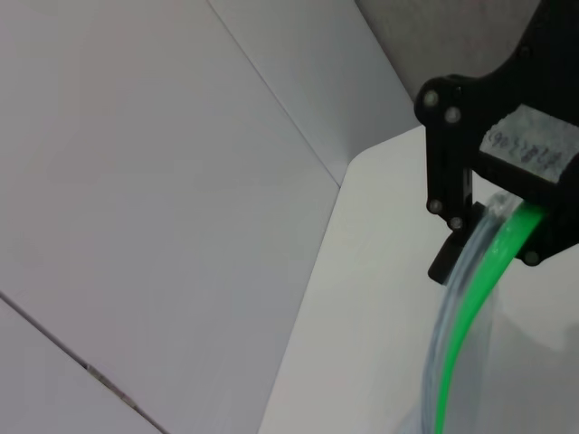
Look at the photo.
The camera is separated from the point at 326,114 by 72.3 centimeters.
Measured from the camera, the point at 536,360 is 36.2 centimeters away.
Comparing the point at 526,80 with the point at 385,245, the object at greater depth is the point at 385,245.
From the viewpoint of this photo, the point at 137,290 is 41.9 centimeters away.
